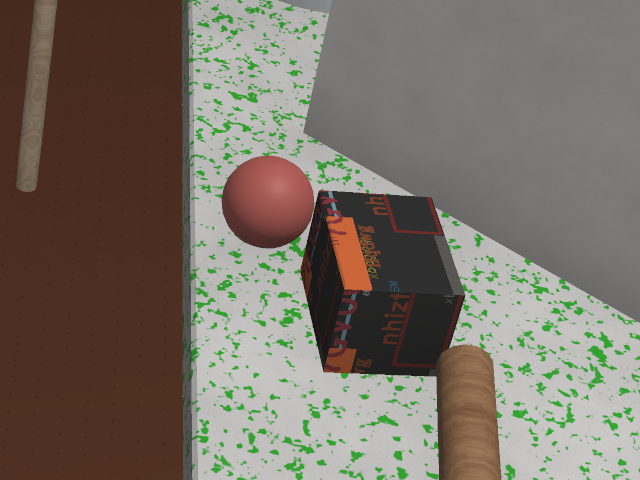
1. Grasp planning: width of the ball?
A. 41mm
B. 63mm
A
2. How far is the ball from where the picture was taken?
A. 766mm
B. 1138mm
A
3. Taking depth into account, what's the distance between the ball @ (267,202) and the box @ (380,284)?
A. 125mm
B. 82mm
B
